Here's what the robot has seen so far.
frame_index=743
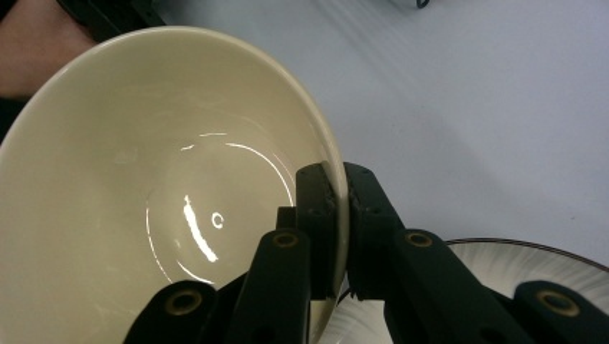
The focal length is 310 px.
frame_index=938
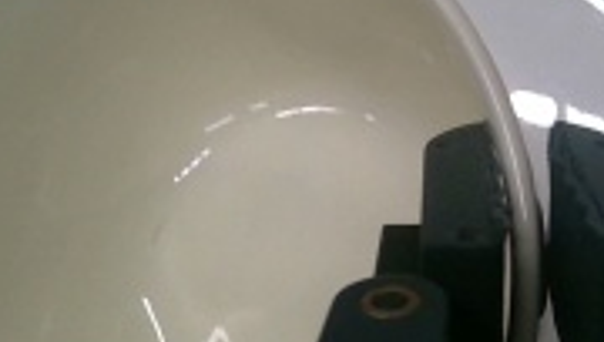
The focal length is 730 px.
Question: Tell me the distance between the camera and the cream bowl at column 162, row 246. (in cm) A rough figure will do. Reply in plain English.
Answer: 17 centimeters or so.

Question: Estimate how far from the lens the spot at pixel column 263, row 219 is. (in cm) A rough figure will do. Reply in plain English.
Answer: About 17 centimeters.

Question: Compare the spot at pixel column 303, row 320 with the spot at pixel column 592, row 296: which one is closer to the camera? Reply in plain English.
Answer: It looks like the spot at pixel column 592, row 296 is nearer.

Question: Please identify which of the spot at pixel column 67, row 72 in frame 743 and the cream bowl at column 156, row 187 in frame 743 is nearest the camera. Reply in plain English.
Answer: The nearer one is the spot at pixel column 67, row 72 in frame 743.

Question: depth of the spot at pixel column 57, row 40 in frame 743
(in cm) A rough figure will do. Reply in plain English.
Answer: 20 centimeters or so.

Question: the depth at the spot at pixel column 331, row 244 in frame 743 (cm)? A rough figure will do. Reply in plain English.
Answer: Roughly 8 centimeters from the viewpoint.

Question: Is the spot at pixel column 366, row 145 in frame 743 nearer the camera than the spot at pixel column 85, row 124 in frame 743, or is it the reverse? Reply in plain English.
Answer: The spot at pixel column 85, row 124 in frame 743.

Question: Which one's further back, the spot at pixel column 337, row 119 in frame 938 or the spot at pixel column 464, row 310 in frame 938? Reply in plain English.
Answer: The spot at pixel column 337, row 119 in frame 938 sits farther back.

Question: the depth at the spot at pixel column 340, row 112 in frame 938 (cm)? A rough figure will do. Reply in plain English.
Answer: The spot at pixel column 340, row 112 in frame 938 sits about 16 centimeters away.

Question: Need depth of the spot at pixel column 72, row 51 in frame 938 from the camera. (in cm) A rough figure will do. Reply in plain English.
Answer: Looks like 14 centimeters.

